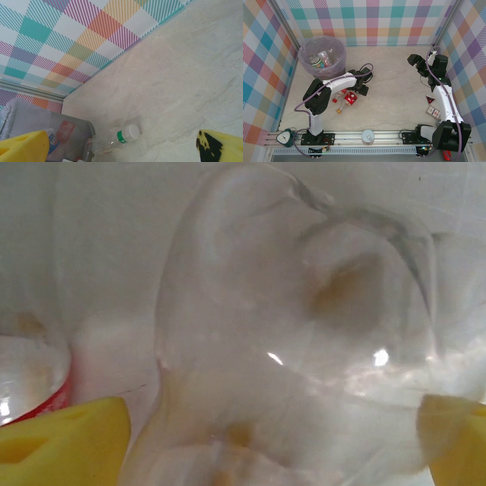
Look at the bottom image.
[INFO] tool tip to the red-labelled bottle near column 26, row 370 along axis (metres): 0.04
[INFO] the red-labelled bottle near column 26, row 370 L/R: left
